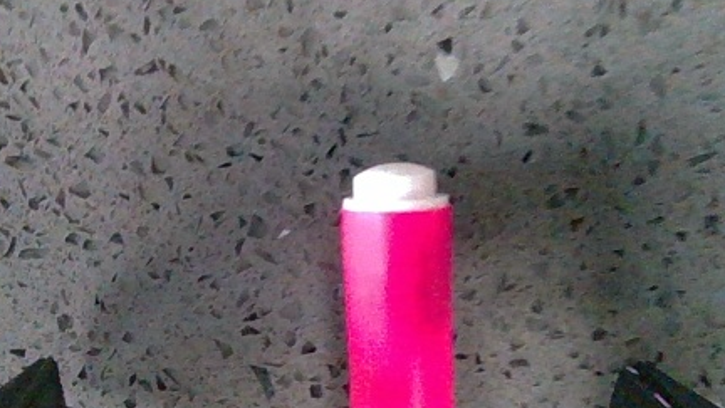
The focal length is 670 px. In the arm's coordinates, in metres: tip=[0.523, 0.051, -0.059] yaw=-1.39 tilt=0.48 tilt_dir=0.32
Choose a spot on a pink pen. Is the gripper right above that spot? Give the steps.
Pink pen: at (400, 390)
Going straight down, the gripper lands at: (323, 373)
Error right in the image: about 0.010 m
Error up in the image: about 0.000 m
Image right, in the arm's axes = (cos(yaw), sin(yaw)) = (cos(-1.39), sin(-1.39)) = (0.180, -0.984)
Image up, in the arm's axes = (-sin(yaw), cos(yaw)) = (0.984, 0.180)
Move = error right * image right + error up * image up = 0.010 * (0.180, -0.984) + 0.000 * (0.984, 0.180) = (0.002, -0.010) m
New position = tip + move = (0.523, 0.051) + (0.002, -0.010) = (0.525, 0.041) m
Distance to move = sqrt(0.002^2 + (-0.010)^2) = 0.010 m
Lined up (within 0.02 m)? 0.010 < 0.02, so yes
